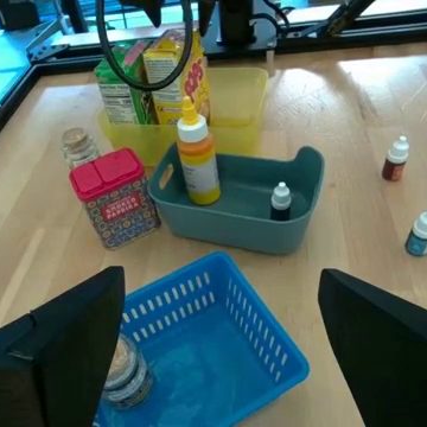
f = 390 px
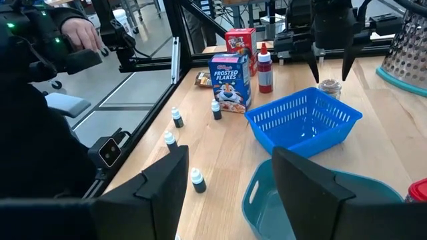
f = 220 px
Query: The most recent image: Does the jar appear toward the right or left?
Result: Right
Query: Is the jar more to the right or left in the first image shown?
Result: Left
